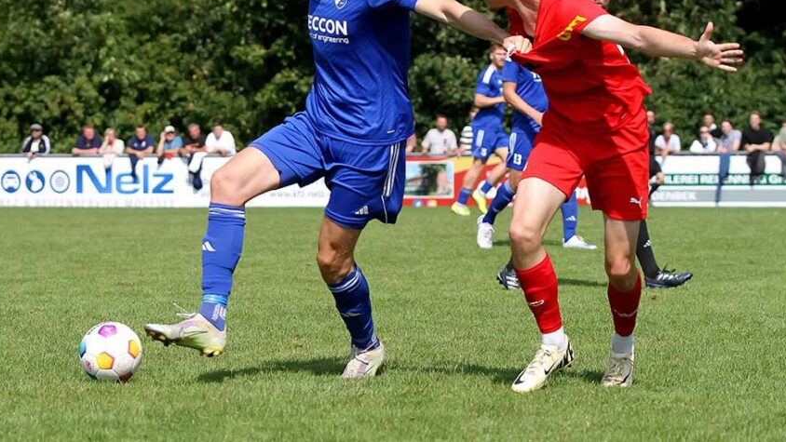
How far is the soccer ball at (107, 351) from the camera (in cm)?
679.7
